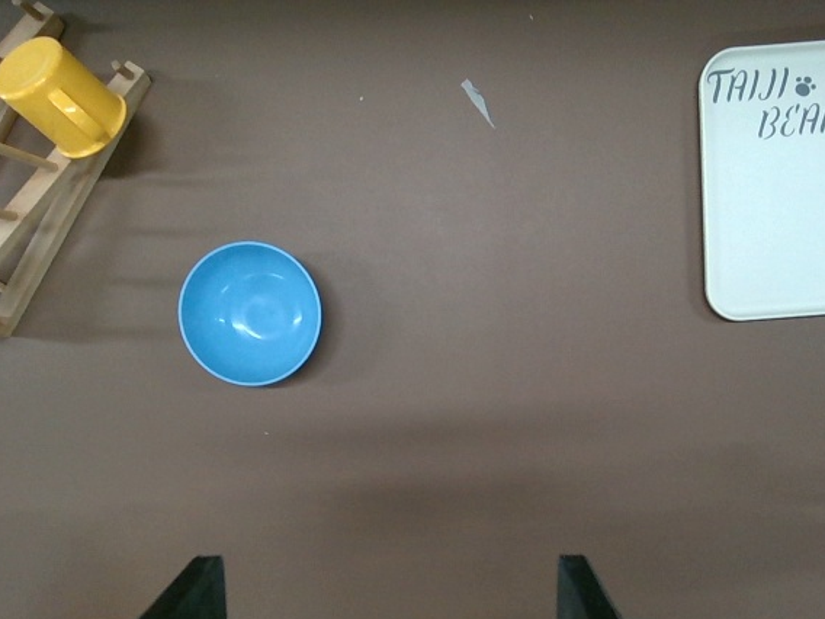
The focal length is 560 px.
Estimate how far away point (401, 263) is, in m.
0.566
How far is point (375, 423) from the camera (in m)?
0.580
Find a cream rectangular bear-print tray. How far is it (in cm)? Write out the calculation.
Location: (803, 217)
Edges: (793, 42), (793, 317)
Apparent size = 317 - 42 = 275 px
Actual size ≈ 26.6 cm
Depth = focal length × actual size / apparent size = 560 × 26.6 / 275 = 54.2 cm
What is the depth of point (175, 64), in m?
0.552
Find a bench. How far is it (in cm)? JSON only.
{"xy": [466, 464], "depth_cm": 58.2}
